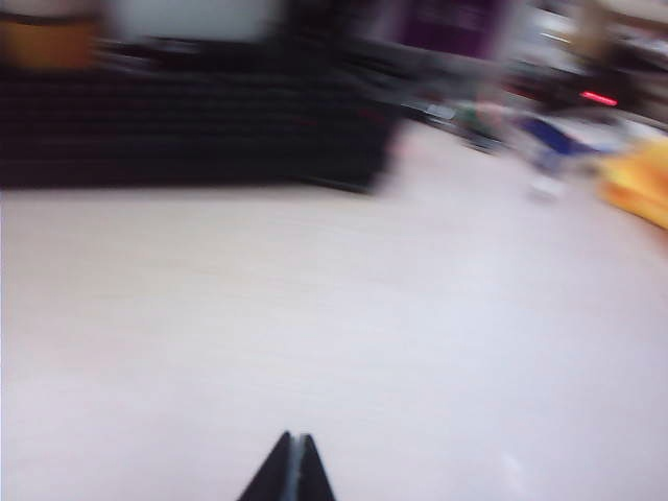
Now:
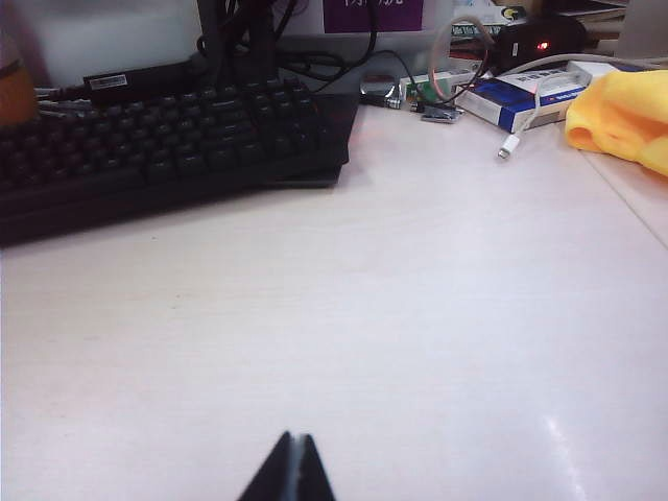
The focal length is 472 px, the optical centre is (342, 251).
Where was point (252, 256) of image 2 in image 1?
[275, 246]
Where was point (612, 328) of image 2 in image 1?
[619, 390]
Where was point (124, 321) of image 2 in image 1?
[141, 286]
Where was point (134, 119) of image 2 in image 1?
[184, 88]
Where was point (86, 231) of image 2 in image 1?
[116, 188]
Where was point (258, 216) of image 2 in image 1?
[287, 208]
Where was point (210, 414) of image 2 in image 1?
[212, 396]
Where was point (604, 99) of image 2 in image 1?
[646, 163]
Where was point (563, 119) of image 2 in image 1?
[600, 171]
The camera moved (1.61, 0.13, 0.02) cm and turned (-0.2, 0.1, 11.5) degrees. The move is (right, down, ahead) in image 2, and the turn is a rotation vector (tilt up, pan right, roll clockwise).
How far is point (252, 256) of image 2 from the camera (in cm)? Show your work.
Same point in image 1: (275, 246)
Lens distortion: small
Without the rotation = (275, 246) rotated by (0.2, -0.1, -11.5) degrees = (274, 258)
Shift in x = 274 - 252 = 22 px
Pixels from centre = 274 - 342 = -68 px
Depth = (focal length × move right - pixels from centre × move ahead) / shift = (472 × 1.61 - (-68) × 0.02) / 22 = (759.92 - (-1.36)) / 22 = 761.28 / 22 = 34.6 cm
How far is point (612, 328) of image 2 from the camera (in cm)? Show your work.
Same point in image 1: (619, 390)
Lens distortion: small
Without the rotation = (619, 390) rotated by (0.2, -0.1, -11.5) degrees = (640, 330)
Shift in x = 640 - 612 = 28 px
Pixels from centre = 640 - 342 = 298 px
Depth = (focal length × move right - pixels from centre × move ahead) / shift = (472 × 1.61 - 298 × 0.02) / 28 = (759.92 - 5.96) / 28 = 753.96 / 28 = 26.9 cm
